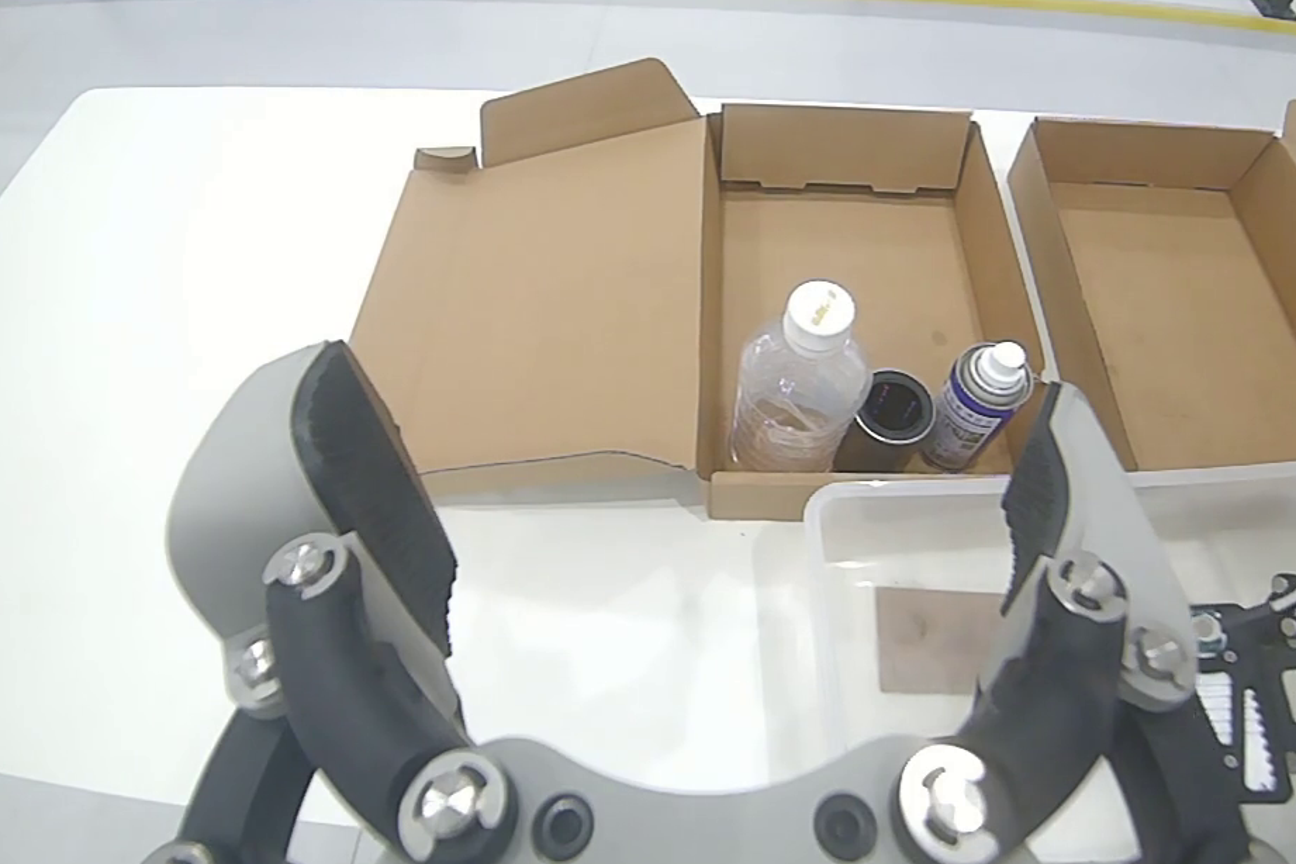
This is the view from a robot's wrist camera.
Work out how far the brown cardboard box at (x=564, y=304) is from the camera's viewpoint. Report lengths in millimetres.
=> 474 mm
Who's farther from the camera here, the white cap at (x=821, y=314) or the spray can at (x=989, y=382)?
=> the spray can
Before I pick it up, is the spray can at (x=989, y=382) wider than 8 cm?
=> no
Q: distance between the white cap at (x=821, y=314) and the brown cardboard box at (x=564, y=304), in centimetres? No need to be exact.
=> 23 cm
